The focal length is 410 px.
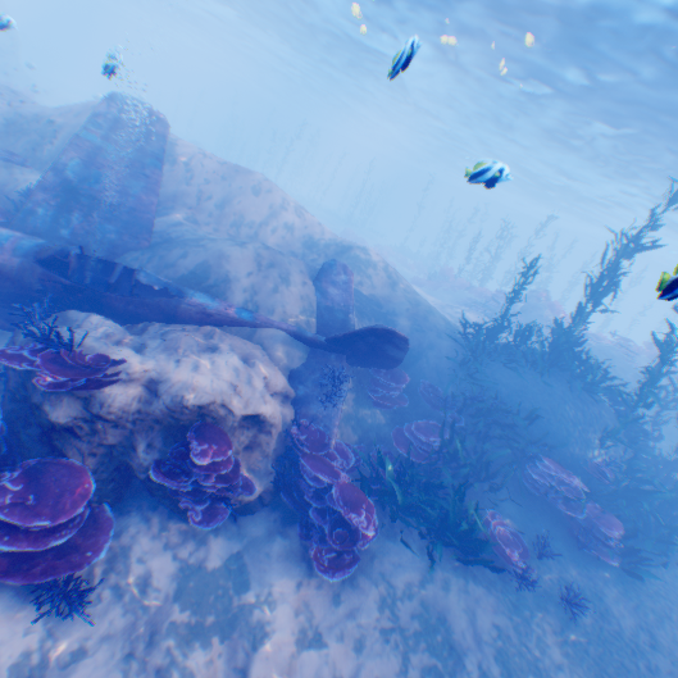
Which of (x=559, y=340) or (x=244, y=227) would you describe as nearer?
(x=559, y=340)

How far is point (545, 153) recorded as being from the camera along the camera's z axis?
3058 cm

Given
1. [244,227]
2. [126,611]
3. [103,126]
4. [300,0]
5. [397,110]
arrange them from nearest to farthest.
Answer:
[126,611] → [103,126] → [244,227] → [300,0] → [397,110]

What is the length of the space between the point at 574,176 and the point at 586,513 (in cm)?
3304

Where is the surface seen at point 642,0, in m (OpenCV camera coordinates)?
(9.07, -10.10, 11.35)

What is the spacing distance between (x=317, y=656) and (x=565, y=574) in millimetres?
5222

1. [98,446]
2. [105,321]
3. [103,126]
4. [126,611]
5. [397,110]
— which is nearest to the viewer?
[126,611]

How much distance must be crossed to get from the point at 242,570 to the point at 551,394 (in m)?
8.76

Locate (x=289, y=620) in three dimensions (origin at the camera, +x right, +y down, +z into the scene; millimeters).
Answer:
(-731, 4256, 6406)

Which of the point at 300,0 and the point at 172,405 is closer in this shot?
the point at 172,405

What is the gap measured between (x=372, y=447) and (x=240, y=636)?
14.6 feet

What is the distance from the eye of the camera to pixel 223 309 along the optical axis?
8798 millimetres

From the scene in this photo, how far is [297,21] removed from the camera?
28.5 meters

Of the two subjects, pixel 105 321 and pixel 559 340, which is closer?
pixel 105 321

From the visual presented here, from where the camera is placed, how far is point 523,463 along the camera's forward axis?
1008cm

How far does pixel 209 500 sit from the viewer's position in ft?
21.7

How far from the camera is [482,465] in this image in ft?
30.4

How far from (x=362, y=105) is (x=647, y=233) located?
1352 inches

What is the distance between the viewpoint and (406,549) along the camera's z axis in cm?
774

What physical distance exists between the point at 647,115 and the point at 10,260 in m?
24.0

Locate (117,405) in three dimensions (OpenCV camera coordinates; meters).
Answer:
(-3.15, 0.94, 6.13)

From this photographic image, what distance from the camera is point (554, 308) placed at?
73.2 feet

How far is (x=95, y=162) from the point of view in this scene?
10.7 metres
